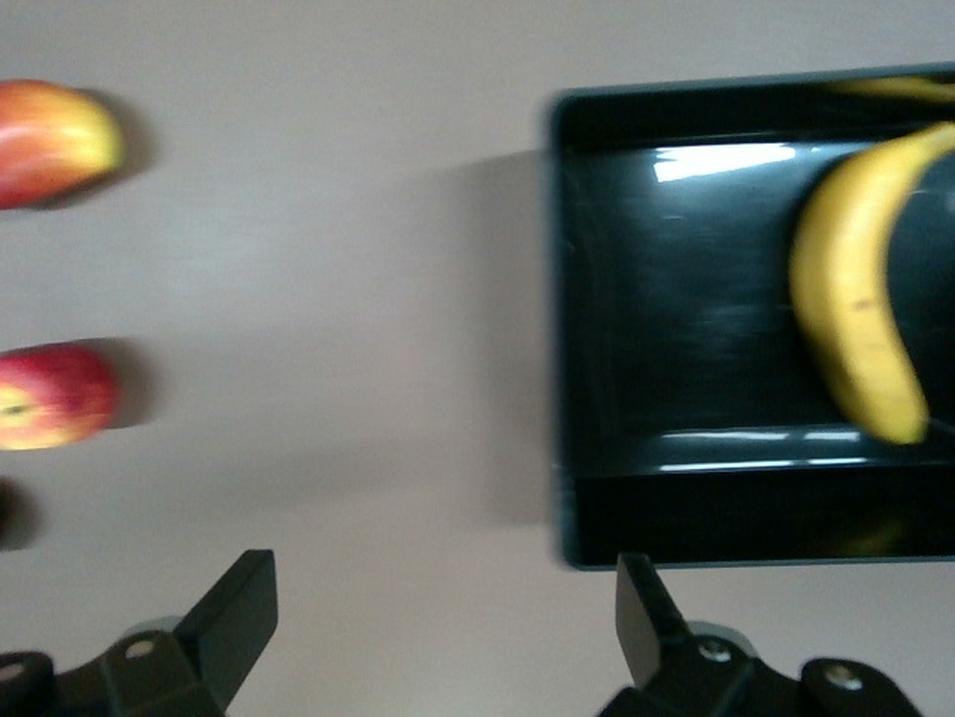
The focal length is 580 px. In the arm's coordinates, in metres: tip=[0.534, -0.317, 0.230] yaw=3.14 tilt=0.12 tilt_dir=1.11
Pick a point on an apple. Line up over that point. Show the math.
Apple: pixel (54, 398)
Spot straight below the gripper: (486, 386)
Offset right in the image ≈ -0.264 m
Offset up in the image ≈ 0.010 m (measured parallel to the ground, though from here the point appears below the landing spot)
Image right, in the arm's axes = (cos(yaw), sin(yaw)) = (cos(3.14), sin(3.14)) = (-1.000, 0.002)
Image up, in the arm's axes = (-sin(yaw), cos(yaw)) = (-0.002, -1.000)
Move = offset right × image right + offset up × image up = -0.264 × (-1.000, 0.002) + 0.010 × (-0.002, -1.000) = (0.264, -0.011) m
Goal = tip + move = (0.534, -0.317) + (0.264, -0.011) = (0.798, -0.328) m
Distance to move = √(0.264² + (-0.011)²) = 0.264 m
Lined up before moving (within 0.02 m)? 0.264 ≥ 0.02, so no
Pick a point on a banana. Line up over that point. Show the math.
Banana: pixel (851, 300)
Spot straight below the gripper: (486, 386)
Offset right in the image ≈ 0.215 m
Offset up in the image ≈ 0.058 m
Image right, in the arm's axes = (cos(yaw), sin(yaw)) = (cos(3.14), sin(3.14)) = (-1.000, 0.002)
Image up, in the arm's axes = (-sin(yaw), cos(yaw)) = (-0.002, -1.000)
Move = offset right × image right + offset up × image up = 0.215 × (-1.000, 0.002) + 0.058 × (-0.002, -1.000) = (-0.215, -0.058) m
Goal = tip + move = (0.534, -0.317) + (-0.215, -0.058) = (0.319, -0.375) m
Distance to move = √((-0.215)² + (-0.058)²) = 0.223 m
Lined up before moving (within 0.02 m)? 0.223 ≥ 0.02, so no
